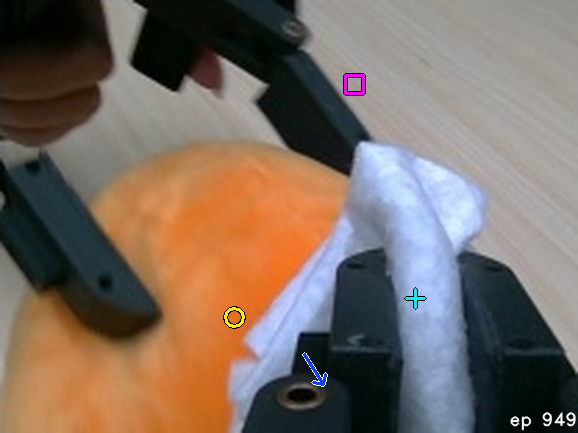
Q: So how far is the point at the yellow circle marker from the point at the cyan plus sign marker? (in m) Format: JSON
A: {"result_m": 0.035}
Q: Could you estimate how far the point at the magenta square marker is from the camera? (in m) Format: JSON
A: {"result_m": 0.374}
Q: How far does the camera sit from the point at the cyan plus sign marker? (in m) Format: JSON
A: {"result_m": 0.085}
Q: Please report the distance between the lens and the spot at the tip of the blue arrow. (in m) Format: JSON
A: {"result_m": 0.067}
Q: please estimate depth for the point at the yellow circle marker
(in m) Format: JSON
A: {"result_m": 0.106}
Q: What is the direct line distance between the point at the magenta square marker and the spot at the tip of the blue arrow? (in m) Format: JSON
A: {"result_m": 0.325}
